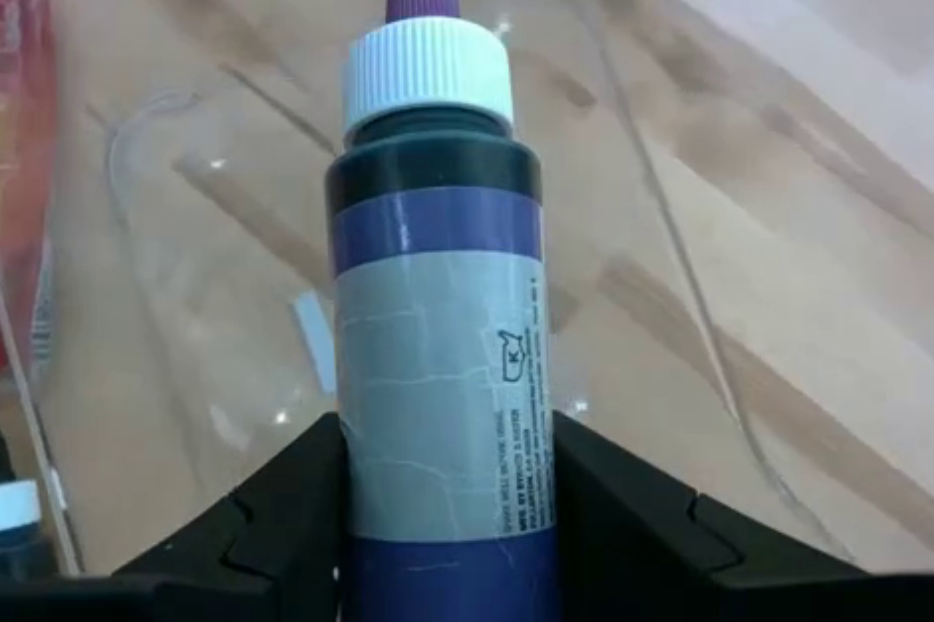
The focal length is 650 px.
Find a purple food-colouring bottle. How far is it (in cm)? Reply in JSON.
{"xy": [436, 301], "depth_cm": 8.9}
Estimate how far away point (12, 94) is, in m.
0.238
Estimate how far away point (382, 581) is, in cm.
8.8
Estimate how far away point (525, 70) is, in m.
0.260
